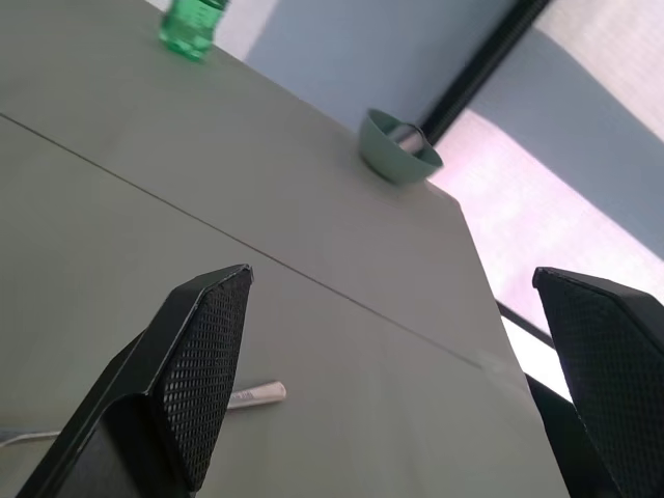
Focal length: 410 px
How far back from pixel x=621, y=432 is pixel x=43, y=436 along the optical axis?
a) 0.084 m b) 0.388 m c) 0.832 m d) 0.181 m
a
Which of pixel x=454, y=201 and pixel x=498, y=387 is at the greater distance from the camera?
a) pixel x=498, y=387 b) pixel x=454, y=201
b
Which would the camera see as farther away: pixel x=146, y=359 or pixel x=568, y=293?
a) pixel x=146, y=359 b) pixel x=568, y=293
b
